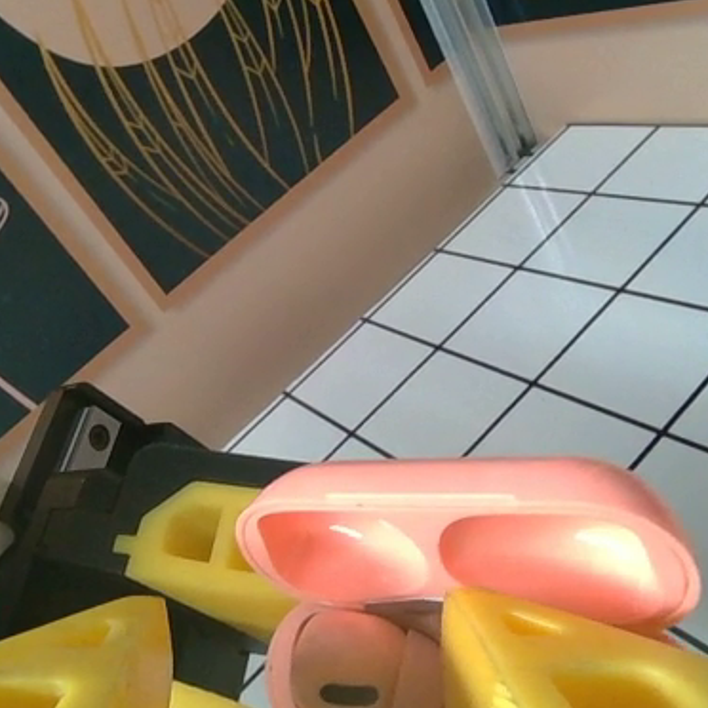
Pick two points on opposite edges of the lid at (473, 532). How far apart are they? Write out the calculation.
Actual span ≈ 5.6 cm
Opposite edges: (241, 516), (689, 548)
Apparent span = sqrt((689 - 241)^2 + (548 - 516)^2) = 449 px
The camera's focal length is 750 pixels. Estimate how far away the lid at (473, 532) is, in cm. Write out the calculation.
Distance from the camera = focal length * actual span / apparent span = 750 * 5.6 / 449 = 9.4 cm
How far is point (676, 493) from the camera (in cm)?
40.7
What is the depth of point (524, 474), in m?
0.088
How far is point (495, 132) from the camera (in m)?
0.804
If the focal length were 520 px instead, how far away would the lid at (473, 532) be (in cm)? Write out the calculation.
Distance from the camera = focal length * actual span / apparent span = 520 * 5.6 / 449 = 6.5 cm
